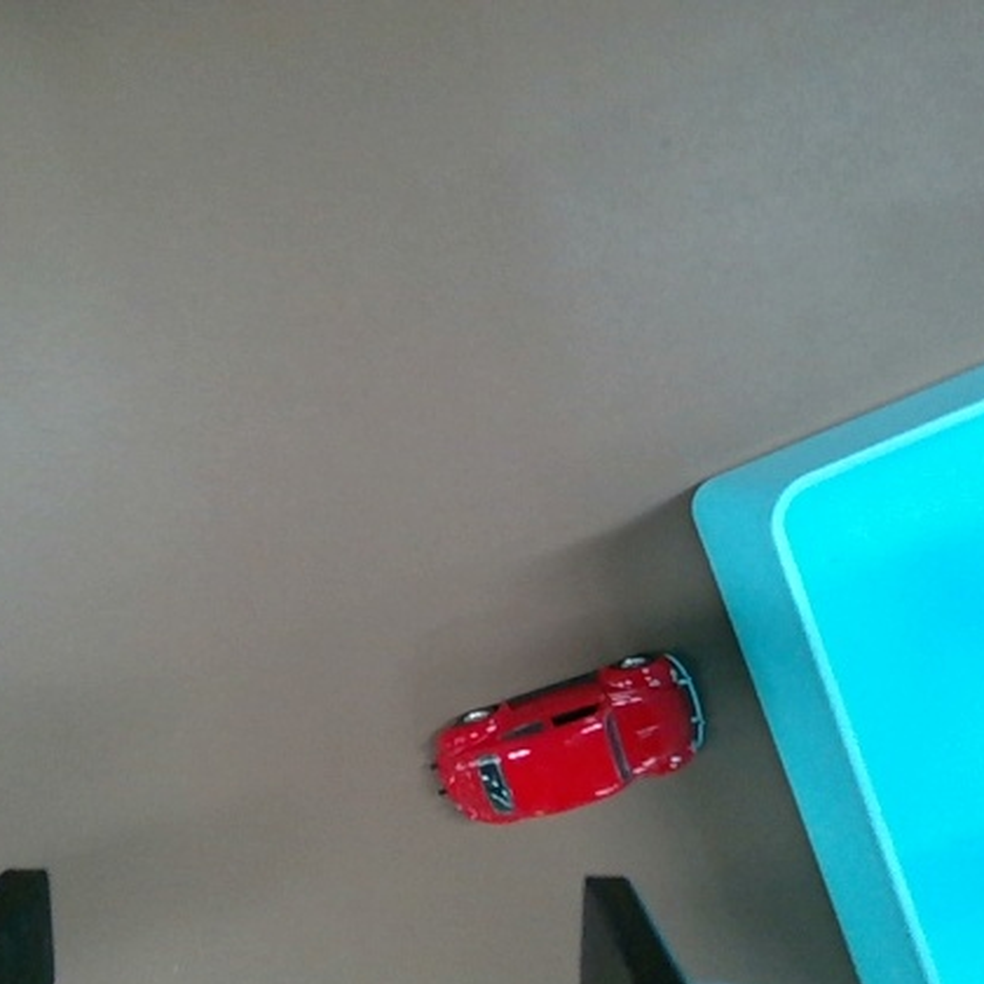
How far in front of the tool tip does the toy near 558,748 sit along the gripper's pointing direction, ignoring sideways offset? Answer: Looks like 19.1 cm.
How far in front of the tool tip does the blue box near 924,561 sit along the gripper's pointing direction, ignoring sideways offset? Answer: Looks like 21.9 cm.
If I wanted my jaws lined up with the blue box, how far would I slide sideways? Answer: About 24.0 cm to the right.
You're trying to reach the toy near 558,748. Move left or right? Answer: It's right for the toy near 558,748.
